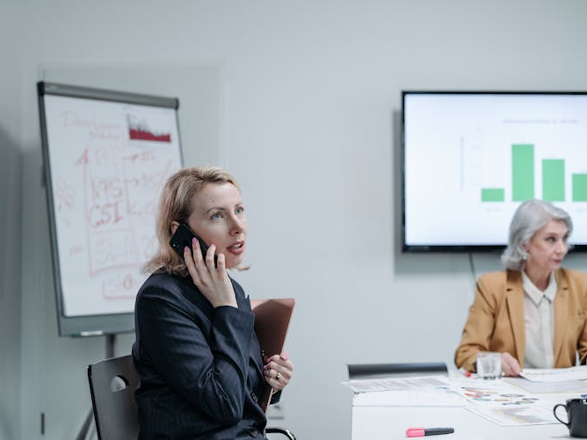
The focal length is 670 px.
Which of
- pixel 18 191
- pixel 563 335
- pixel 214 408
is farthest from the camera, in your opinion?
pixel 18 191

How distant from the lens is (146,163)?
10.5ft

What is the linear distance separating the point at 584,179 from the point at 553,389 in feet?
5.52

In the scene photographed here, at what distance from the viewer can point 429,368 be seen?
7.88 feet

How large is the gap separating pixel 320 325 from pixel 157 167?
1.14 meters

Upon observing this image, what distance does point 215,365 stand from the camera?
163 centimetres

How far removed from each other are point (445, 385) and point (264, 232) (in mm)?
1497

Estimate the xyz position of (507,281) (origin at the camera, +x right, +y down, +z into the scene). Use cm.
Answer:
(91, 26, 286)

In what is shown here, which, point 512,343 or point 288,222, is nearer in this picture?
point 512,343

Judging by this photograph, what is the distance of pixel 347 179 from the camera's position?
348 centimetres

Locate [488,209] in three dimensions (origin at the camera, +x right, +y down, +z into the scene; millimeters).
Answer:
(998, -54, 3434)

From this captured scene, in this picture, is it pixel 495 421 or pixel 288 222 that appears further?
pixel 288 222

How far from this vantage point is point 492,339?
284 centimetres

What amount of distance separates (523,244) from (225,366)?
1.73 meters

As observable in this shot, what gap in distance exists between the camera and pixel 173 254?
5.81 ft

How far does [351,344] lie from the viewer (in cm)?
346

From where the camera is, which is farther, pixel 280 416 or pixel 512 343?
pixel 280 416

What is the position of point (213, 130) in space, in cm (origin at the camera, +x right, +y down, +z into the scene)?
(-41, -46, 346)

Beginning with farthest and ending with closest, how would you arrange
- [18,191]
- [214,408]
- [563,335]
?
[18,191], [563,335], [214,408]

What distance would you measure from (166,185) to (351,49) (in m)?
1.98

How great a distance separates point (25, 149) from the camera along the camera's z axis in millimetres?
3384

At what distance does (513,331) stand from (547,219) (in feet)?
1.65

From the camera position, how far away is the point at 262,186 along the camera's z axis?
347cm
